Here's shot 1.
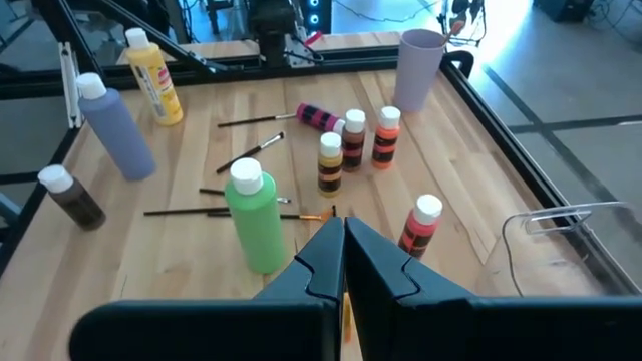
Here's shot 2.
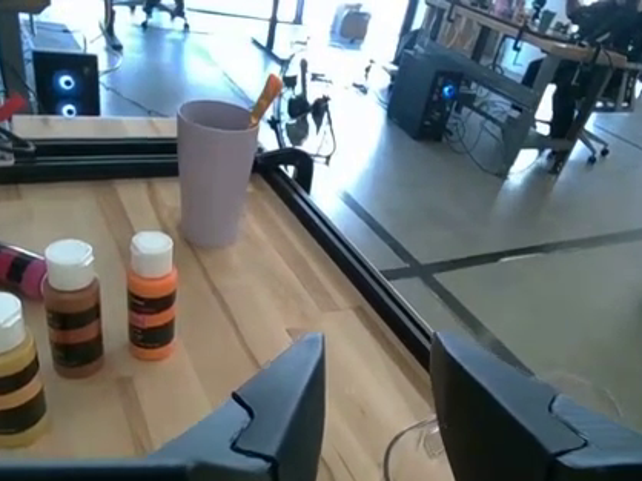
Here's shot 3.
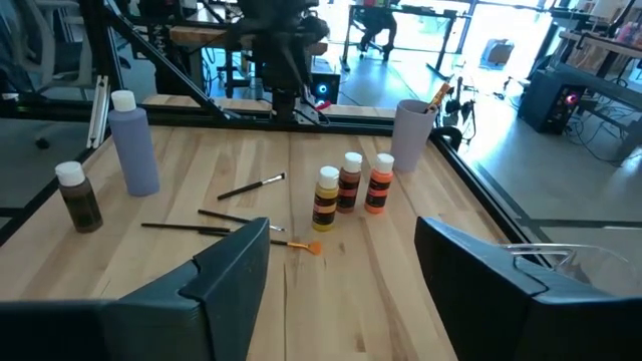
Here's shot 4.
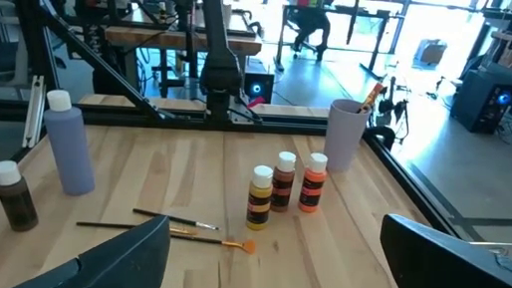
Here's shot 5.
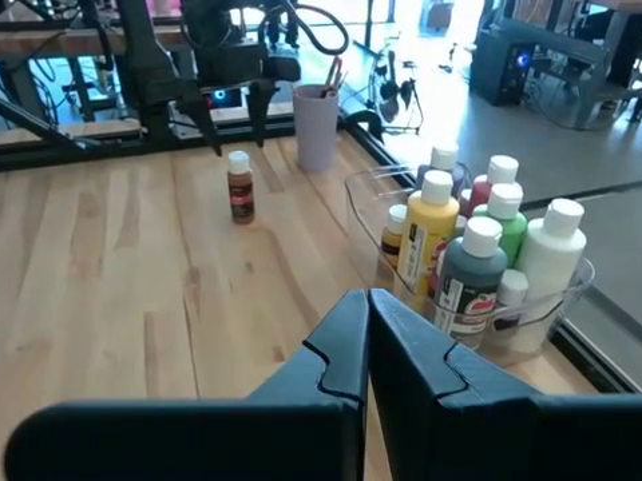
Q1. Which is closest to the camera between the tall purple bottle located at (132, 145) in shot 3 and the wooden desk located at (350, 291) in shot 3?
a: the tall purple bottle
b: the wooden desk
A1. b

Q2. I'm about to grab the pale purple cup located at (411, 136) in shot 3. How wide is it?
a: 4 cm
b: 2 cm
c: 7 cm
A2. c

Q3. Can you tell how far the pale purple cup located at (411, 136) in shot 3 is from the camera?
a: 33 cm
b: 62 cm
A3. b

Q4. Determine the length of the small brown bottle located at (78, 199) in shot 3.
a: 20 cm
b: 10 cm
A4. b

